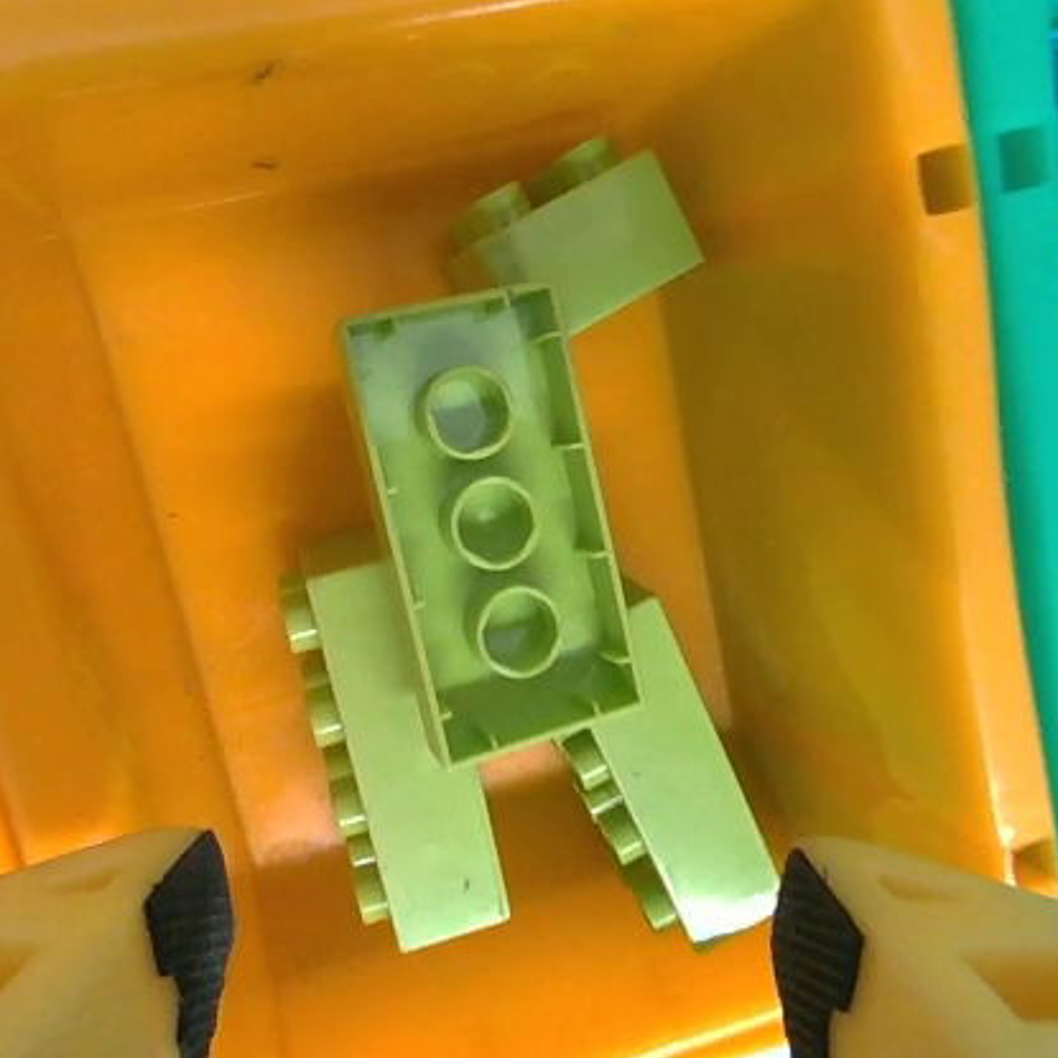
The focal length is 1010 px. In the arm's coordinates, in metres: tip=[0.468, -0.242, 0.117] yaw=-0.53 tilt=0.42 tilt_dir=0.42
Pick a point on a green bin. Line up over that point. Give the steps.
Green bin: at (1054, 406)
Going straight down, the gripper lands at: (409, 716)
Error right in the picture ~ 0.071 m
Error up in the picture ~ 0.044 m
Picture right, in the arm's axes = (cos(yaw), sin(yaw)) = (cos(-0.53), sin(-0.53)) = (0.863, -0.506)
Picture up, in the arm's axes = (-sin(yaw), cos(yaw)) = (0.506, 0.863)
Move = error right * picture right + error up * picture up = 0.071 * (0.863, -0.506) + 0.044 * (0.506, 0.863) = (0.084, 0.002) m
Goal = tip + move = (0.468, -0.242) + (0.084, 0.002) = (0.552, -0.240) m
Length of the move = sqrt(0.084**2 + 0.002**2) = 0.084 m
Lined up before moving (within 0.02 m)? 0.084 >= 0.02, so no
